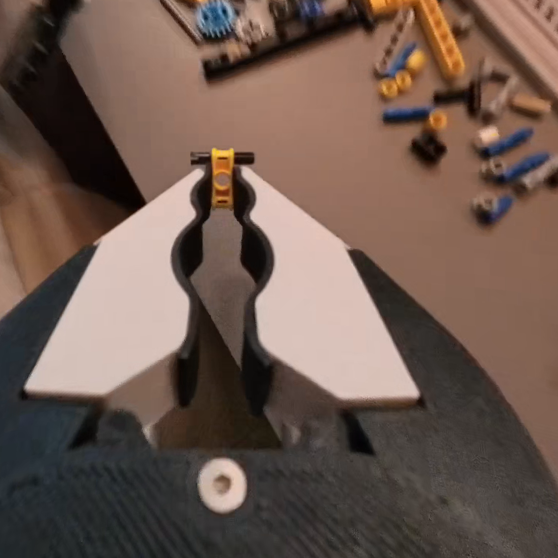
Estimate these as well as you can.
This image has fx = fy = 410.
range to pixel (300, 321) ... 0.080 meters.
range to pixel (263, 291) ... 0.085 meters.
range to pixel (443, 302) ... 0.198 meters.
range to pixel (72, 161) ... 0.230 meters.
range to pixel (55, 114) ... 0.221 meters.
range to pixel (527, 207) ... 0.204 meters.
